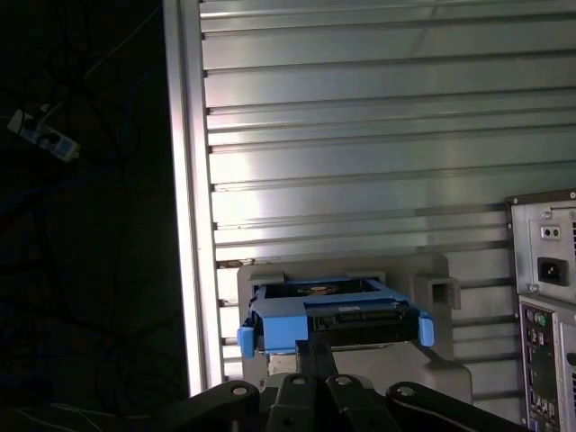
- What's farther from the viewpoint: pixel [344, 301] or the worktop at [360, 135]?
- The worktop at [360, 135]
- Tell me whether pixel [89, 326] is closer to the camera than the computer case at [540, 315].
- No
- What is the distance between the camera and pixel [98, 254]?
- ~117.0 centimetres
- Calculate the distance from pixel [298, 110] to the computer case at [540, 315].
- ~30.7 centimetres
